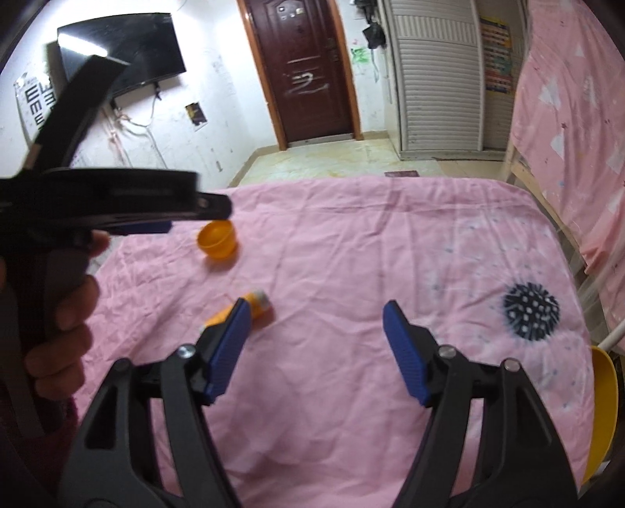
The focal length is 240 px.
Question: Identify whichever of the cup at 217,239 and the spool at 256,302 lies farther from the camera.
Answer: The cup is the more distant one.

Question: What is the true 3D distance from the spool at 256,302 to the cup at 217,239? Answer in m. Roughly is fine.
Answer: It's about 0.1 meters.

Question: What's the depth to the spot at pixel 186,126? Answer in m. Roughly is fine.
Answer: Looks like 1.4 meters.

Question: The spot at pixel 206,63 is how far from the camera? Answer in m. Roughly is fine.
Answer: About 1.5 meters.

